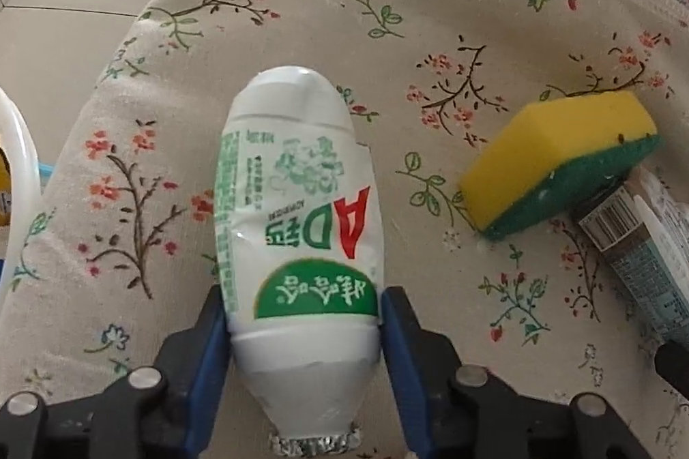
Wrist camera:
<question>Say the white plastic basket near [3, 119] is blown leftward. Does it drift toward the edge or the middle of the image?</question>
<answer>the edge</answer>
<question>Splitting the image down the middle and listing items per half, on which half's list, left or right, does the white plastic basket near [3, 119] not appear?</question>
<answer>right</answer>
